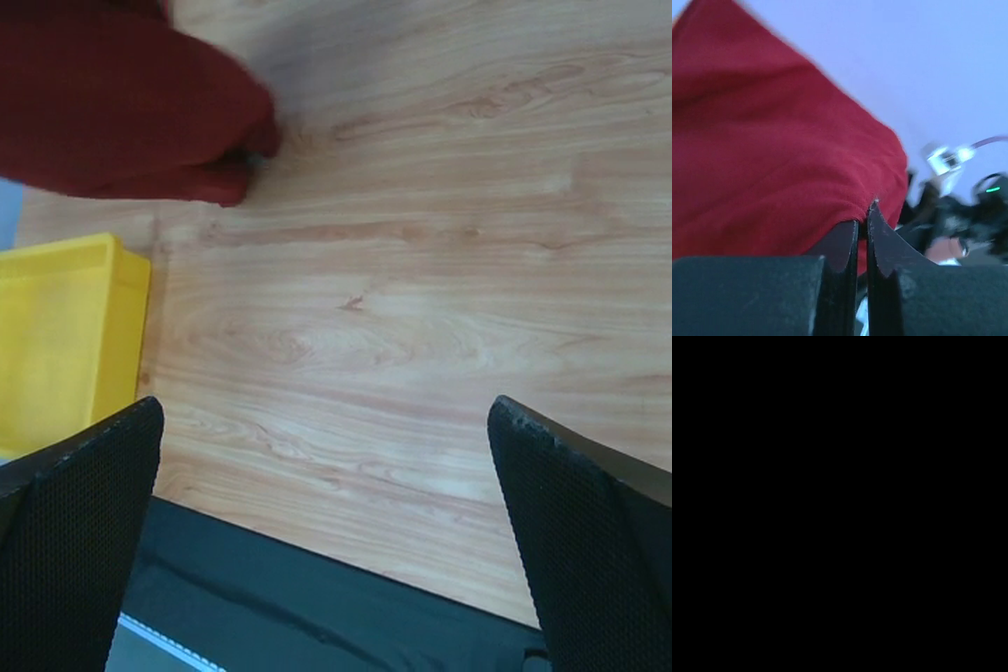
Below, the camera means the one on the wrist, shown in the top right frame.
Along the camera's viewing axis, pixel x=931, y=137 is 73.1 cm out.
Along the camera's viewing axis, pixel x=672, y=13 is 70.5 cm out.
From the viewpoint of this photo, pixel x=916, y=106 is 70.3 cm away.
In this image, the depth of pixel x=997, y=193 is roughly 34.4 cm.
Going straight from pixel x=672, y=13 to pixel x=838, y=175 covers 79.0 cm.
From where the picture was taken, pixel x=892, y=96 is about 71.3 cm away.
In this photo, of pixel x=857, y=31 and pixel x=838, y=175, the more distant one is pixel x=857, y=31.
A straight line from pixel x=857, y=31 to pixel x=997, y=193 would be 51.4 cm long.
